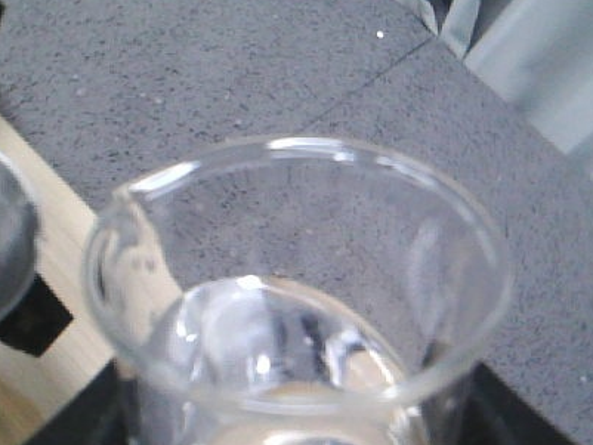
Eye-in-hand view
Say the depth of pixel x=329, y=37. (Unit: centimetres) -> Approx. 48.2 centimetres.
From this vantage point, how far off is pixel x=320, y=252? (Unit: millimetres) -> Approx. 162 millimetres.
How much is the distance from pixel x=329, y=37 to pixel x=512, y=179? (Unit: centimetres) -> Approx. 15.5 centimetres.
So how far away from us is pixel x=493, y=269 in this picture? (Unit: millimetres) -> Approx. 340 millimetres.
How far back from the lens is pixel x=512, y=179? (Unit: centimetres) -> Approx. 48.4 centimetres.
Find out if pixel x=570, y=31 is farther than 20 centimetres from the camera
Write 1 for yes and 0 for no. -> 1
